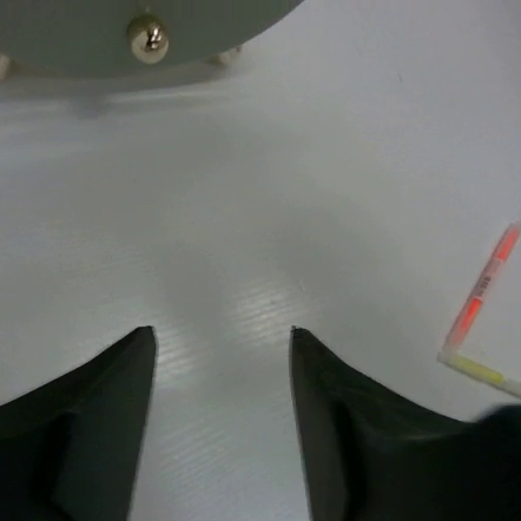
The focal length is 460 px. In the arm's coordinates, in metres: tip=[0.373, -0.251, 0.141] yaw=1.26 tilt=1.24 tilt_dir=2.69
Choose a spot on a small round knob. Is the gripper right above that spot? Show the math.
Small round knob: at (146, 34)
Going straight down, the gripper lands at: (142, 388)
Error right in the image ≈ -0.023 m
Error up in the image ≈ 0.174 m
Image right, in the arm's axes = (cos(yaw), sin(yaw)) = (cos(1.26), sin(1.26)) = (0.306, 0.952)
Image up, in the arm's axes = (-sin(yaw), cos(yaw)) = (-0.952, 0.306)
Move = error right × image right + error up × image up = -0.023 × (0.306, 0.952) + 0.174 × (-0.952, 0.306) = (-0.173, 0.031) m
Target = tip + move = (0.373, -0.251) + (-0.173, 0.031) = (0.200, -0.220) m
Distance to move = √((-0.173)² + 0.031²) = 0.176 m
Lined up (within 0.02 m)? 0.176 ≥ 0.02, so no
